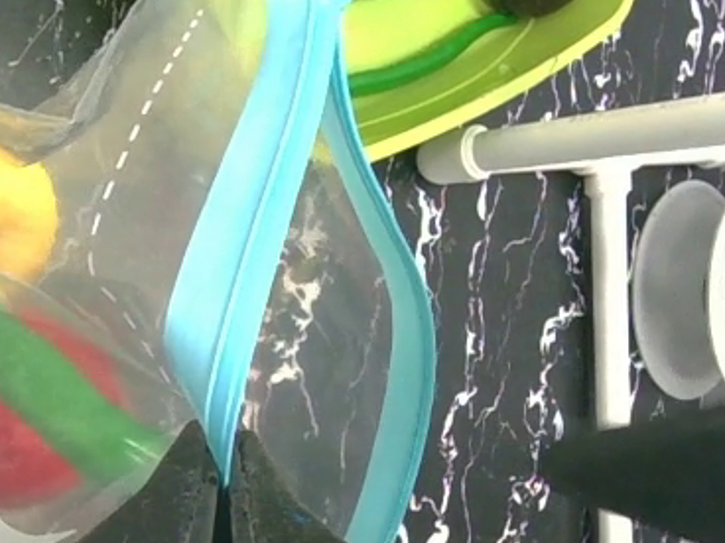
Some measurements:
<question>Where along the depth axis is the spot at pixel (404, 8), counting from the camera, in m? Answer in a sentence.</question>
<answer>The range from the camera to the spot at pixel (404, 8) is 0.575 m.</answer>
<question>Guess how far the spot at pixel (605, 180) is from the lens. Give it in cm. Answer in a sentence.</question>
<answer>The range from the camera to the spot at pixel (605, 180) is 69.1 cm.</answer>
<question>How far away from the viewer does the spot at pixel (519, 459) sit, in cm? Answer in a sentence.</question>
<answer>In camera coordinates, the spot at pixel (519, 459) has a depth of 66.2 cm.</answer>
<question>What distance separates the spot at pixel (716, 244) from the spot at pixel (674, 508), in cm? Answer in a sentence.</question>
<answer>The distance separating the spot at pixel (716, 244) and the spot at pixel (674, 508) is roughly 56.0 cm.</answer>
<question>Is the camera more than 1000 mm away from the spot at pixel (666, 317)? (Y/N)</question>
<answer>N.</answer>
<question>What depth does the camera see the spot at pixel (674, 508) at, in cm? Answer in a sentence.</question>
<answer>From the lens, the spot at pixel (674, 508) is about 20.7 cm away.</answer>
